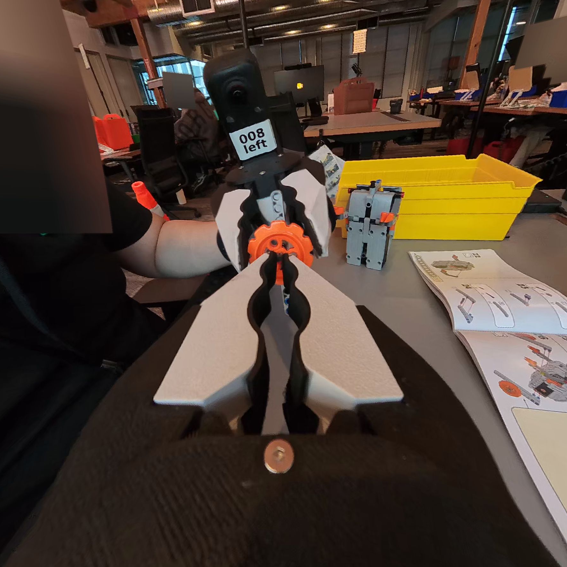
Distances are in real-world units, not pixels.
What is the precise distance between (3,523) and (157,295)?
1.303ft

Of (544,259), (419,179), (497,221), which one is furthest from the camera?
(419,179)

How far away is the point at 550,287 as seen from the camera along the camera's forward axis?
0.301 metres

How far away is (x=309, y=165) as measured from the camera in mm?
218

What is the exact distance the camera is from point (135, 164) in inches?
100.18

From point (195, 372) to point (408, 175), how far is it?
64.7cm

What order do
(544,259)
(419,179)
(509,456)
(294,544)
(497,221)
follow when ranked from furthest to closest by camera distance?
(419,179), (497,221), (544,259), (509,456), (294,544)

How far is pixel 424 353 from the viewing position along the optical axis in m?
0.266

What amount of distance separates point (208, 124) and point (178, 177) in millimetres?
891

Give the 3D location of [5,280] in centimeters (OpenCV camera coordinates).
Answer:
(-20.7, -0.3, 19.2)

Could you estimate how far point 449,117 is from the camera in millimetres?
4175

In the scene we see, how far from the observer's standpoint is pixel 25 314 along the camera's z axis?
202mm

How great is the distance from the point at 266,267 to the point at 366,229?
0.291 metres

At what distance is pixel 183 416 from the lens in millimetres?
62

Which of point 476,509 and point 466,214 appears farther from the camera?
point 466,214

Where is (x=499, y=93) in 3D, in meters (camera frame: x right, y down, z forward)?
(2.627, -2.317, 3.046)

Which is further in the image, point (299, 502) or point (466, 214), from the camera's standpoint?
point (466, 214)

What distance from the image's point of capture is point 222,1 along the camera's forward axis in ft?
15.786

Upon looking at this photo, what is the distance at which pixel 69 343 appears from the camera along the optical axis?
0.232m

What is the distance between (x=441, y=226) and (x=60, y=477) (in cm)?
51.5

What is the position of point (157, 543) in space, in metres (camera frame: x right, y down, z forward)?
(-0.020, 0.040, 0.041)

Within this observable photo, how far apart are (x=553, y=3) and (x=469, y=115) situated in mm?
4120

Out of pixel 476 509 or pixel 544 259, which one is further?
pixel 544 259
